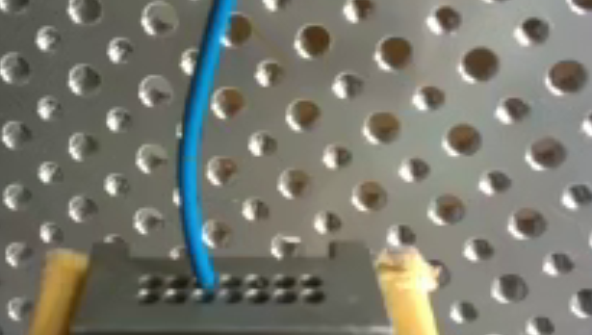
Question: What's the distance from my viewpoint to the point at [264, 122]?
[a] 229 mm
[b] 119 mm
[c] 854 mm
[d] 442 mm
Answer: a

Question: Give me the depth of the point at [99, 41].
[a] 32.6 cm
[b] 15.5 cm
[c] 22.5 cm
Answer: c

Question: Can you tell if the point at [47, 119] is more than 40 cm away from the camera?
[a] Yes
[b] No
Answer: b

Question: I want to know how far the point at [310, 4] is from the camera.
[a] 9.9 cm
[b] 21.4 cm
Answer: b

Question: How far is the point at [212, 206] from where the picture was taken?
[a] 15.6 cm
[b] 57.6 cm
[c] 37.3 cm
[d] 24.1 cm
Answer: d

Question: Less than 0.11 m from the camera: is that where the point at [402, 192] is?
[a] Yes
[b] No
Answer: b

